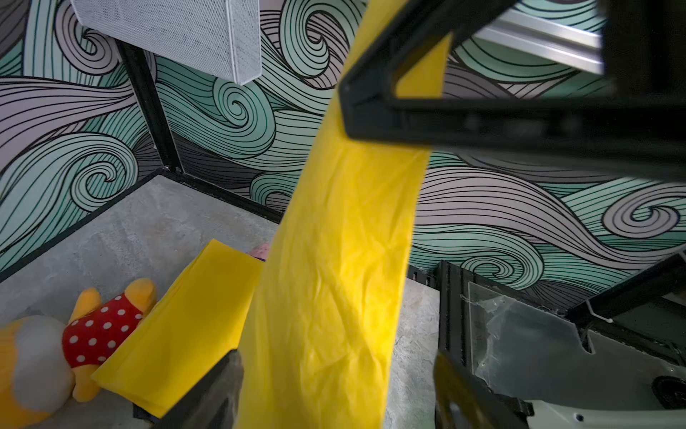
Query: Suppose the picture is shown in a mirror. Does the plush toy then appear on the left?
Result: No.
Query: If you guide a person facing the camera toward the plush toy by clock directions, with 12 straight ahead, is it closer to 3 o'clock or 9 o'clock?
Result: 3 o'clock.
